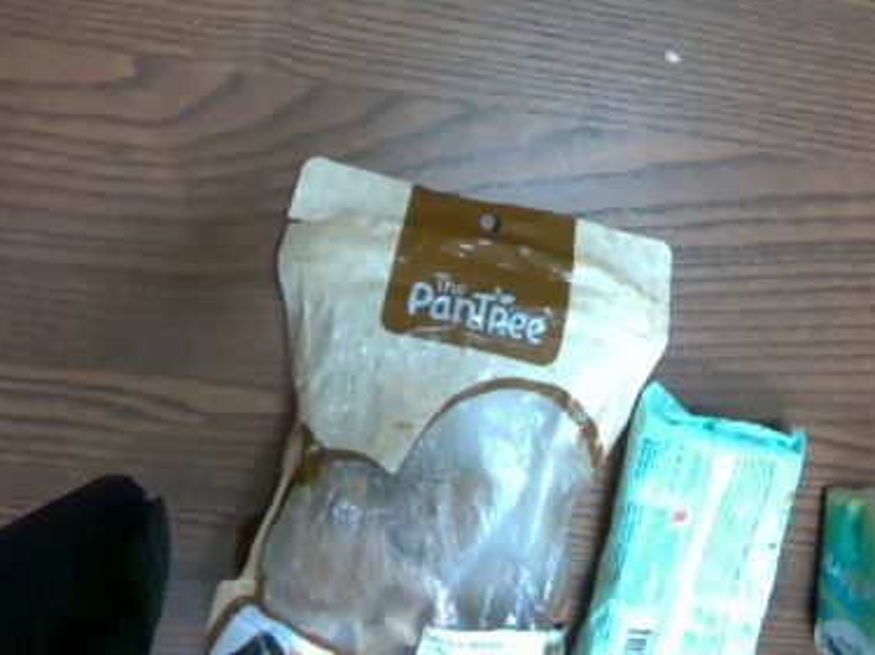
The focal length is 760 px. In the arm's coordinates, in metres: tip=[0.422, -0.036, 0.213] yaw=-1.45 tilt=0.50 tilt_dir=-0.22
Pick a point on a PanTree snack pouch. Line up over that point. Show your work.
PanTree snack pouch: pixel (481, 311)
Where the gripper would land: (421, 352)
Offset right in the picture ~ 0.023 m
Offset up in the picture ~ 0.015 m
Picture right, in the arm's axes = (cos(yaw), sin(yaw)) = (cos(-1.45), sin(-1.45)) = (0.121, -0.993)
Picture up, in the arm's axes = (-sin(yaw), cos(yaw)) = (0.993, 0.121)
Move = offset right * picture right + offset up * picture up = 0.023 * (0.121, -0.993) + 0.015 * (0.993, 0.121) = (0.018, -0.021) m
New position = tip + move = (0.422, -0.036) + (0.018, -0.021) = (0.440, -0.057) m
Distance to move = sqrt(0.018**2 + (-0.021)**2) = 0.028 m
Already lined up (within 0.02 m)? 0.028 >= 0.02, so no
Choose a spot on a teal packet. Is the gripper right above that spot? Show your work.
Teal packet: pixel (710, 479)
Where the gripper would land: (421, 352)
Offset right in the picture ~ 0.117 m
Offset up in the picture ~ -0.052 m
Picture right, in the arm's axes = (cos(yaw), sin(yaw)) = (cos(-1.45), sin(-1.45)) = (0.121, -0.993)
Picture up, in the arm's axes = (-sin(yaw), cos(yaw)) = (0.993, 0.121)
Move = offset right * picture right + offset up * picture up = 0.117 * (0.121, -0.993) + (-0.052) * (0.993, 0.121) = (-0.037, -0.122) m
New position = tip + move = (0.422, -0.036) + (-0.037, -0.122) = (0.385, -0.158) m
Distance to move = sqrt((-0.037)**2 + (-0.122)**2) = 0.127 m
Lined up (within 0.02 m)? 0.127 >= 0.02, so no
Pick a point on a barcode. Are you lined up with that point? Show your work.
Barcode: pixel (638, 637)
Where the gripper would land: (421, 352)
Offset right in the picture ~ 0.089 m
Offset up in the picture ~ -0.117 m
Picture right, in the arm's axes = (cos(yaw), sin(yaw)) = (cos(-1.45), sin(-1.45)) = (0.121, -0.993)
Picture up, in the arm's axes = (-sin(yaw), cos(yaw)) = (0.993, 0.121)
Move = offset right * picture right + offset up * picture up = 0.089 * (0.121, -0.993) + (-0.117) * (0.993, 0.121) = (-0.105, -0.103) m
New position = tip + move = (0.422, -0.036) + (-0.105, -0.103) = (0.317, -0.139) m
Distance to move = sqrt((-0.105)**2 + (-0.103)**2) = 0.147 m
Lined up (within 0.02 m)? 0.147 >= 0.02, so no
